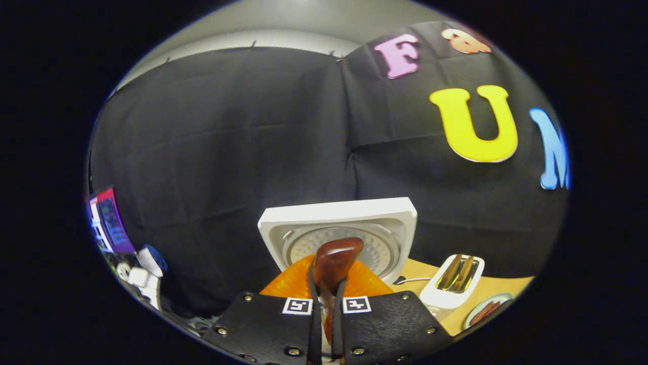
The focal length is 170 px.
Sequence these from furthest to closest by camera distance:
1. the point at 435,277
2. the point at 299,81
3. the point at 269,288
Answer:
the point at 299,81 > the point at 435,277 > the point at 269,288

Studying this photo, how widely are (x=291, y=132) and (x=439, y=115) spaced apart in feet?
1.966

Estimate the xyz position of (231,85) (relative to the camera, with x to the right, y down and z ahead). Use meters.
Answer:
(-0.406, -0.489, 0.484)

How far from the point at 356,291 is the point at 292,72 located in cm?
93.0

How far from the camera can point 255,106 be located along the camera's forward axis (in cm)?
56.6

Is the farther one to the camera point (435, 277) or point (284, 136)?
point (284, 136)

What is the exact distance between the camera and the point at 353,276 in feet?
0.303

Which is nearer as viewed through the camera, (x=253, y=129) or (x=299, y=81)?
(x=253, y=129)

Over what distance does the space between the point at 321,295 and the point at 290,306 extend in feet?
0.109

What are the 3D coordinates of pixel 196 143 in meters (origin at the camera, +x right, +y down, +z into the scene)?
(-0.479, -0.179, 0.447)

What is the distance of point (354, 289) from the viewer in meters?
0.078

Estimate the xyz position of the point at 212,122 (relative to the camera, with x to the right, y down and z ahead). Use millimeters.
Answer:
(-433, -276, 473)

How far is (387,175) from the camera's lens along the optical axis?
0.652 metres

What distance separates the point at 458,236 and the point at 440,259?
137 millimetres

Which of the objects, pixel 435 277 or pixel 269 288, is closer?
pixel 269 288

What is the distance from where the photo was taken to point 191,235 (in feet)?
1.457

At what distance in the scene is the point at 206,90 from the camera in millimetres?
425

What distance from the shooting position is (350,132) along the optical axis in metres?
0.787

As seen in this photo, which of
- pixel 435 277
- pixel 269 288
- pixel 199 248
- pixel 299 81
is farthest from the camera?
pixel 299 81

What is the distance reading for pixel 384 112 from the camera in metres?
0.611

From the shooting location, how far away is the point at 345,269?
8.3 centimetres

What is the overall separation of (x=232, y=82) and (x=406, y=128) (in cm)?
76.9

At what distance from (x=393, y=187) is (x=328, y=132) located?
1.394 ft
